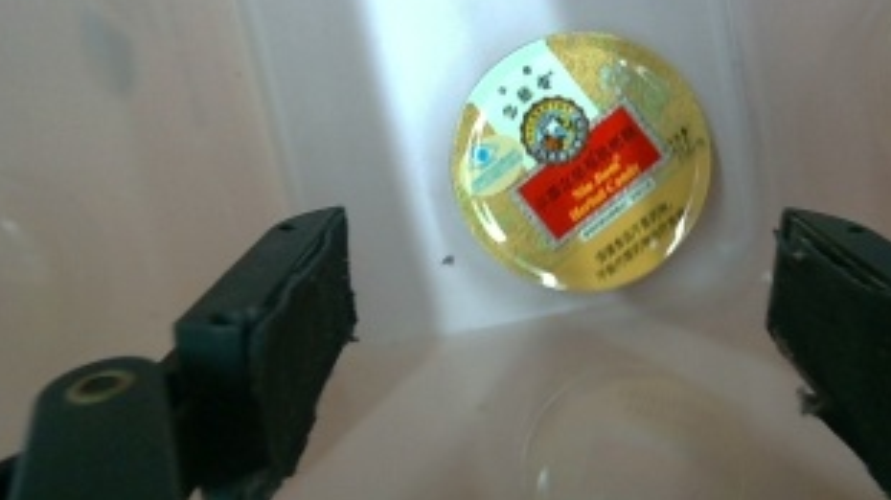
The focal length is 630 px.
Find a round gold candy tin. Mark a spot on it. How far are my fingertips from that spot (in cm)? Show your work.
Where the fingertips would meet: at (554, 242), depth ≈ 11.2 cm
Round gold candy tin: at (584, 145), depth ≈ 16.6 cm
Ahead = object depth - fingertip depth = 16.6 - 11.2 = 5.4 cm
Right of the fingertips ≈ 1.2 cm
Down from the fingertips ≈ -2.3 cm
Total distance = √(ahead² + right² + down²) = √(5.4² + 1.2² + (-2.3)²) = 6.0 cm
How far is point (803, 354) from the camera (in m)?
0.09
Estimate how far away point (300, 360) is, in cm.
8.0
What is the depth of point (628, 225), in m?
0.17
